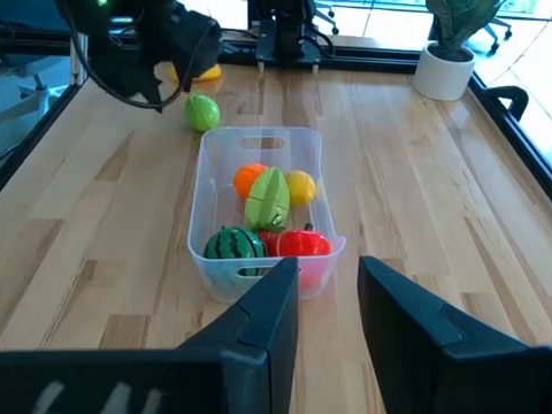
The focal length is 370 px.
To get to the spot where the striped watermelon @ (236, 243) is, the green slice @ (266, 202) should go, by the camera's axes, 25 mm to the left, 38 mm down and 37 mm back.
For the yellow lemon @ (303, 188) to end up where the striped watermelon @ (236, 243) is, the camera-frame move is 63 mm to the left, 55 mm down and 68 mm back.
